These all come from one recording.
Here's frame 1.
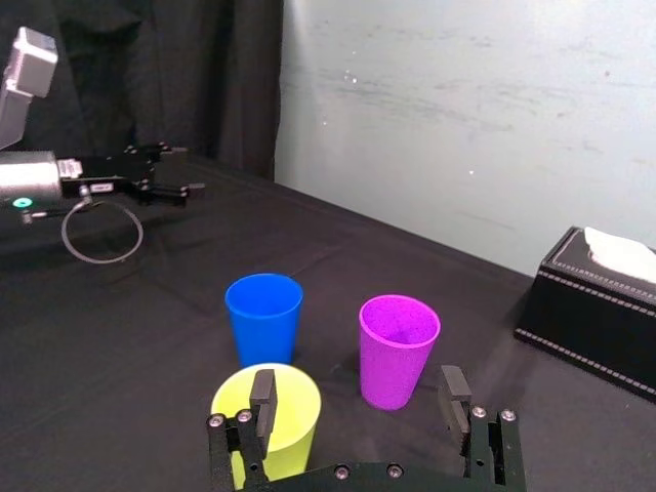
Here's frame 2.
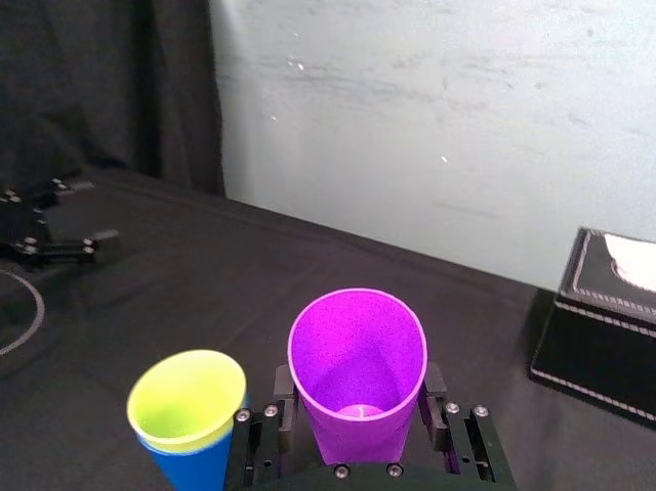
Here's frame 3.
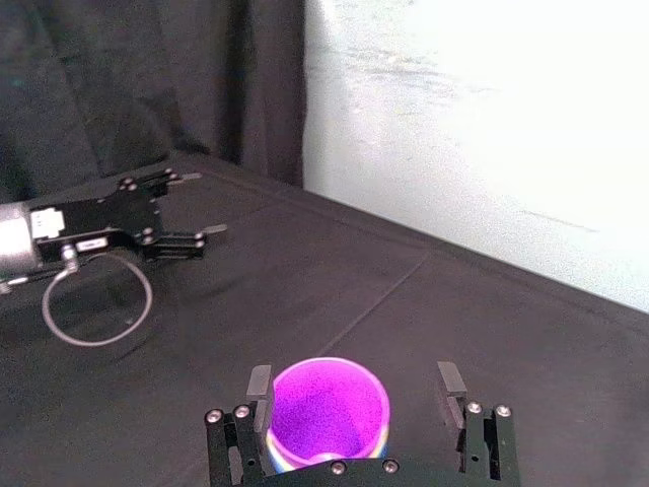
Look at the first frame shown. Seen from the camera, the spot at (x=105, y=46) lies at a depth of 0.785 metres.
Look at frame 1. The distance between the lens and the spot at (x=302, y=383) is 0.263 metres.
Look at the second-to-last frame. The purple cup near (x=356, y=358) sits 0.195 metres from the camera.
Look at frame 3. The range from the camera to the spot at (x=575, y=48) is 0.573 metres.
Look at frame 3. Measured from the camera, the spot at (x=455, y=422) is 0.150 metres away.
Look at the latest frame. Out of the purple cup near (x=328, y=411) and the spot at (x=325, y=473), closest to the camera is the spot at (x=325, y=473).
